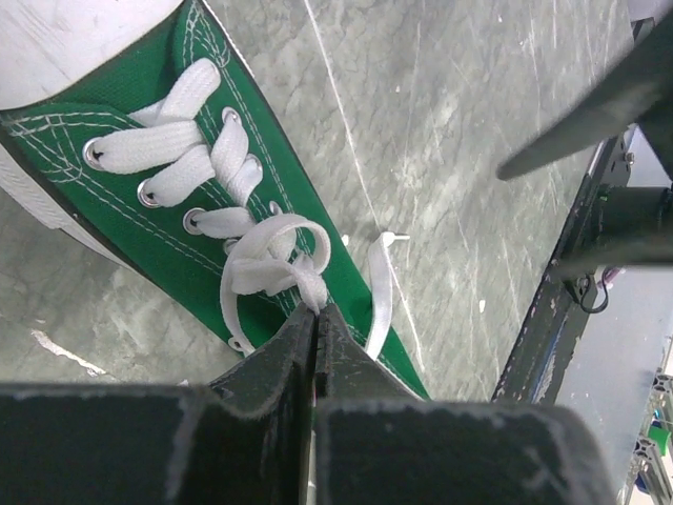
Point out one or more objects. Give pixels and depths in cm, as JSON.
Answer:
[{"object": "white toe cap", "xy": [53, 43], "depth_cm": 11.7}]

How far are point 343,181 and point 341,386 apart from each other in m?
0.178

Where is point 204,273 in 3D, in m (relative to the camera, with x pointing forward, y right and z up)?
(0.159, -0.046, -0.007)

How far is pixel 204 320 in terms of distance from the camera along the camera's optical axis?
0.563 feet

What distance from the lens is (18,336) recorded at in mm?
154

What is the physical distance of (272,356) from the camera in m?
0.096

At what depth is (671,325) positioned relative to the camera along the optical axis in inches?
32.00

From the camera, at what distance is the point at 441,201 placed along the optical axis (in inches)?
12.14

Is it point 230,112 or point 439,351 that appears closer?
point 230,112

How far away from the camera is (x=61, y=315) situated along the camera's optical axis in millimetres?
162

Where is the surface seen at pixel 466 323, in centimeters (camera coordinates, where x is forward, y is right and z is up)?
(34.5, 9.9, -5.4)

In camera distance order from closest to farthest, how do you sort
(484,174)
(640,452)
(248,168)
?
(248,168), (484,174), (640,452)

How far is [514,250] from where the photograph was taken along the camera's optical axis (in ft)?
1.264

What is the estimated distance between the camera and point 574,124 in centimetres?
19.3

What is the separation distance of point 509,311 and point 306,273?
0.291 meters

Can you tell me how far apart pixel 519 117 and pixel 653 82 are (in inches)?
7.95

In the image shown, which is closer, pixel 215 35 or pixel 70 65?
pixel 70 65

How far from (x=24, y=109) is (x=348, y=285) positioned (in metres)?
0.137
